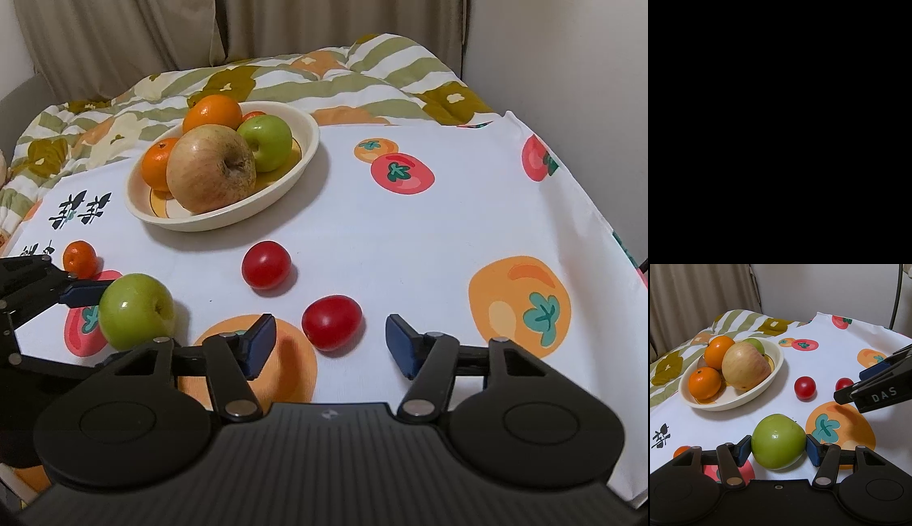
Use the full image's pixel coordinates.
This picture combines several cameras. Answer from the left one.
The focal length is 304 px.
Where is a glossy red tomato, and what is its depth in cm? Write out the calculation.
Location: (332, 322)
Endpoints: (305, 334), (361, 310)
Span in the image = √((361 − 305)² + (334 − 310)²) = 61 px
True span ≈ 3.4 cm
Depth = focal length × true span / span in the image = 304 × 3.4 / 61 = 16.9 cm
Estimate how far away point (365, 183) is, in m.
0.259
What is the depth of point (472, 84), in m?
1.037
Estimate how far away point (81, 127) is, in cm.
85.0
